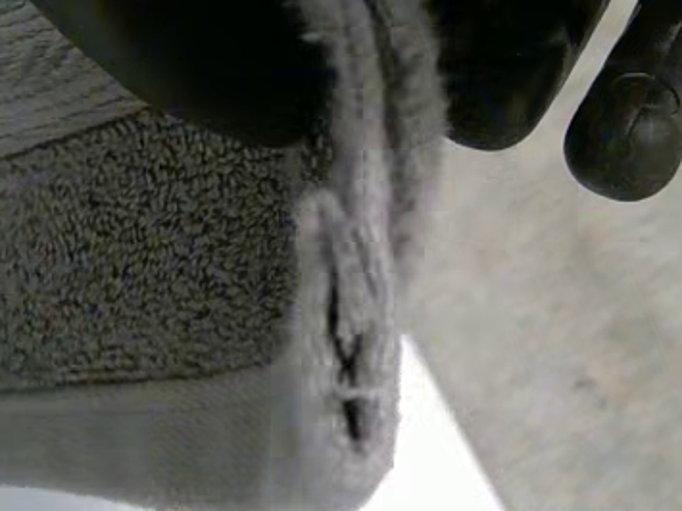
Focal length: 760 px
**Depth estimate for the surface at <533, 162>, please. Use centimetres. Answer in a sentence.**
Seen from the camera, the surface at <533, 162> lies at a depth of 53.5 cm.

**Camera-to-surface at <596, 325> range in centimetres? Answer in a sentence.**
Along the camera's viewing axis, the surface at <596, 325> is 53.5 cm out.

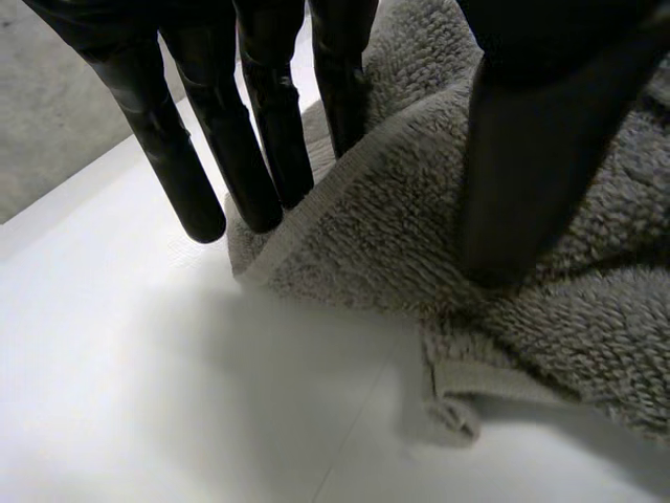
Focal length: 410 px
**Depth estimate for the surface at <36, 127>, please. Use centimetres. Answer in a sentence.**
Seen from the camera, the surface at <36, 127> lies at a depth of 49.9 cm.

**Camera-to-surface at <36, 210> range in centimetres? Answer in a sentence.**
Along the camera's viewing axis, the surface at <36, 210> is 46.9 cm out.

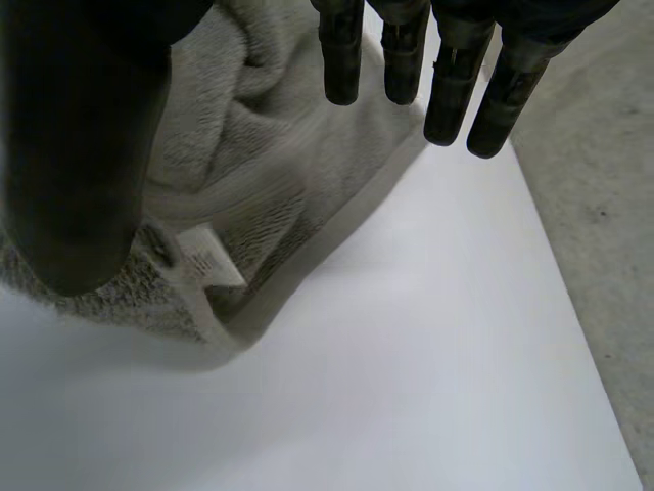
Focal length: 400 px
**Depth estimate for the surface at <331, 421>, please. Use centimetres. Answer in a sentence.**
Seen from the camera, the surface at <331, 421> lies at a depth of 24.7 cm.

**Camera-to-surface at <409, 228> range in centimetres? Answer in a sentence.**
Along the camera's viewing axis, the surface at <409, 228> is 38.3 cm out.

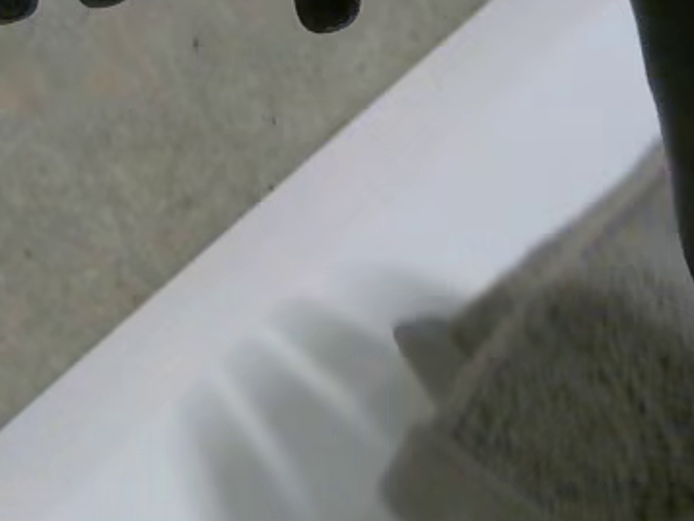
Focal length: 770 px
**Depth estimate for the surface at <205, 245>, please. Use centimetres. Answer in a sentence.**
Seen from the camera, the surface at <205, 245> lies at a depth of 47.5 cm.

**Camera-to-surface at <18, 415> range in centimetres? Answer in a sentence.**
Along the camera's viewing axis, the surface at <18, 415> is 44.8 cm out.

